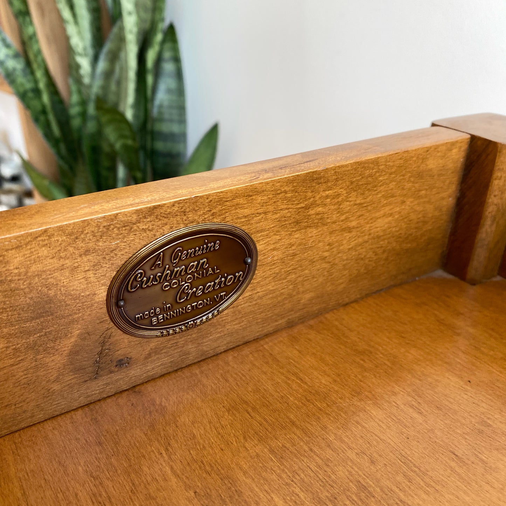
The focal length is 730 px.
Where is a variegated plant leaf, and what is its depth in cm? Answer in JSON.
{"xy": [168, 111], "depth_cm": 95.2}
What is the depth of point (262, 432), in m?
0.414
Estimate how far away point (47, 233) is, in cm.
36.9
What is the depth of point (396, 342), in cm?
49.0
